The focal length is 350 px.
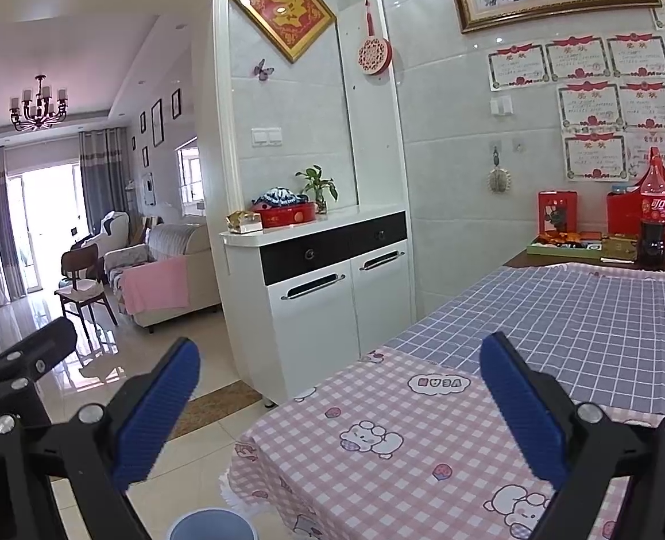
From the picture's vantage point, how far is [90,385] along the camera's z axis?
1814mm

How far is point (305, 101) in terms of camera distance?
66.99 inches

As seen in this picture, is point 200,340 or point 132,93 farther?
point 132,93

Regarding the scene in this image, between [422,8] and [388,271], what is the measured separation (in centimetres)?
137.9

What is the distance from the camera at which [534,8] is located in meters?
1.007

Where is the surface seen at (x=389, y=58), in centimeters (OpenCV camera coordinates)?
(29.4, -108.3, 156.8)

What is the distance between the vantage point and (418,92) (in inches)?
62.12

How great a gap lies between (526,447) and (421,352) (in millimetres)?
562

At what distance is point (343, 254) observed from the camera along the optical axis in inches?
60.10

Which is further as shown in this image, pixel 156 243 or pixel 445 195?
pixel 156 243

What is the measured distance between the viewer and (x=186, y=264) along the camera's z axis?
2811 millimetres

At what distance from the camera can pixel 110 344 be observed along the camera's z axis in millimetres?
2470

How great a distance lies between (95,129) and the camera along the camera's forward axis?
4617mm

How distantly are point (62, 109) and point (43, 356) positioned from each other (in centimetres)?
421.8

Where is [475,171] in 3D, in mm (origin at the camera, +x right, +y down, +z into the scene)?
(660, -444, 1494)

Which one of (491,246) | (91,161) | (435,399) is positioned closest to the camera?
(435,399)

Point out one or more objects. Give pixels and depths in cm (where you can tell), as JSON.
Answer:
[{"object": "white cabinet", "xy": [320, 284], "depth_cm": 145.9}, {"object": "cola bottle", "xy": [655, 216]}]

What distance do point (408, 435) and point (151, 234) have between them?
13.834 ft
